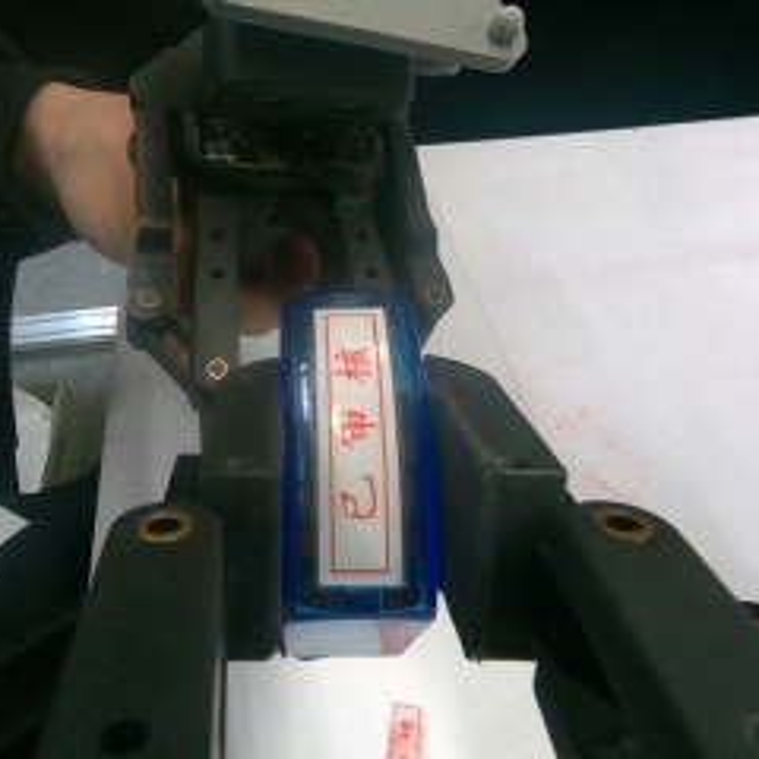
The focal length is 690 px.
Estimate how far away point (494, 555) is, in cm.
7.6
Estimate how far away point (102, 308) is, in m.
1.423
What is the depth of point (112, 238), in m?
0.220
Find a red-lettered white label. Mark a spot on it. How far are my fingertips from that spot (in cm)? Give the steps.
Where the fingertips would meet: at (343, 431), depth ≈ 11.2 cm
Red-lettered white label: at (352, 374), depth ≈ 9.1 cm
Forward = object depth − fingertip depth = 9.1 − 11.2 = -2.1 cm
Right of the fingertips ≈ 0.0 cm
Down from the fingertips ≈ -0.9 cm
Distance = √(forward² + right² + down²) = √((-2.1)² + 0.0² + (-0.9)²) = 2.3 cm
